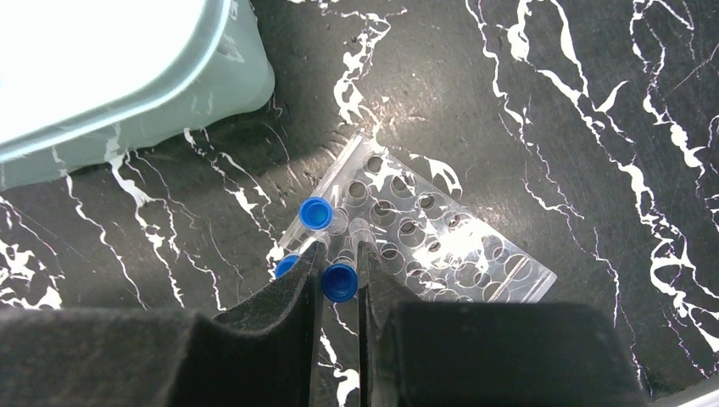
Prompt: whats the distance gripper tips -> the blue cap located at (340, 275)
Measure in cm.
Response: 1.2

